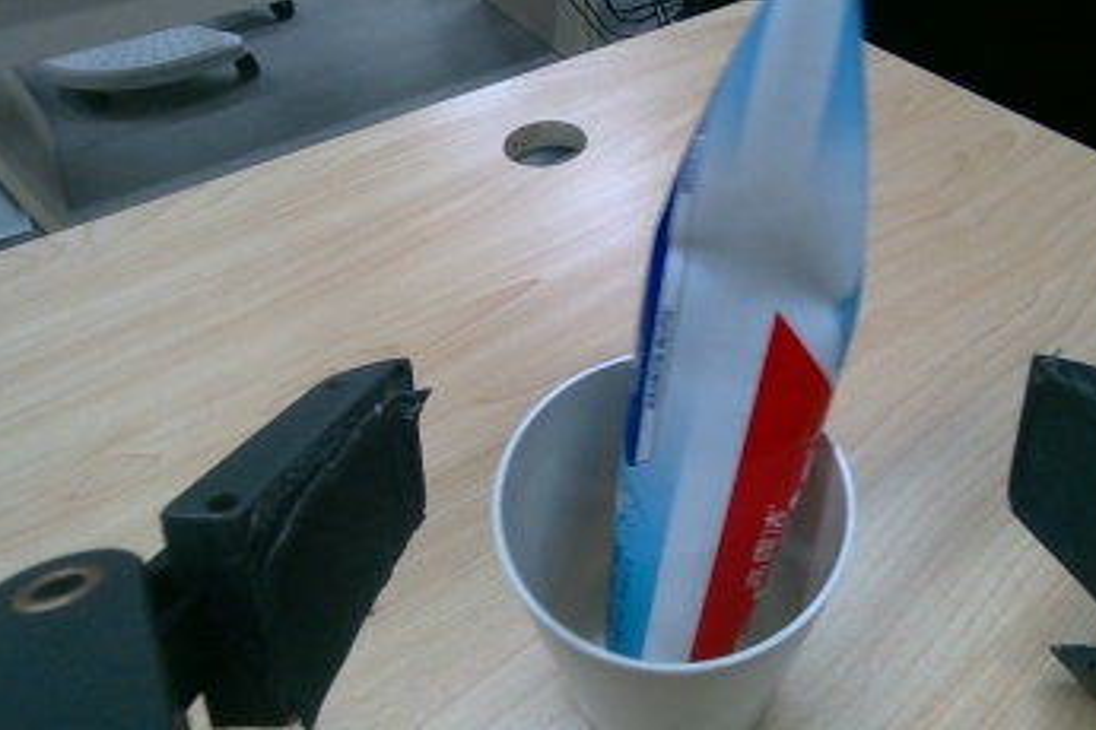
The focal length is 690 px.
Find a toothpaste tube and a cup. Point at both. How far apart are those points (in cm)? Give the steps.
Toothpaste tube: pixel (760, 230), depth ≈ 12.1 cm
Cup: pixel (563, 452), depth ≈ 17.1 cm
Difference across the image ≈ 6.1 cm
Depth difference = 17.1 − 12.1 = 5.0 cm
Distance = √(difference across the image² + depth difference²) = √(6.1² + 5.0²) = 7.9 cm
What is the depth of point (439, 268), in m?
0.341
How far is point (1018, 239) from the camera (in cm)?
34.2
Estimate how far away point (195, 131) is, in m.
1.587
